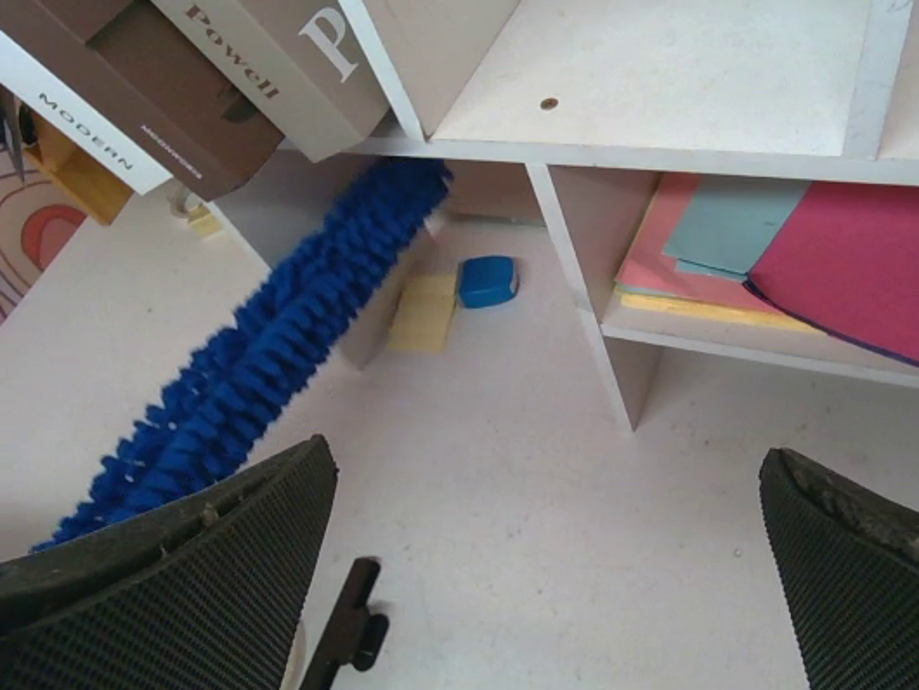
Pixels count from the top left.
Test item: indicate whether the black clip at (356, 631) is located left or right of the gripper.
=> left
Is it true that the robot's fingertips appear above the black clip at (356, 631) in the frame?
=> yes
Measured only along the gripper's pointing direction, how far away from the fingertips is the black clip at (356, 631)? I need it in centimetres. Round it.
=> roughly 7 cm
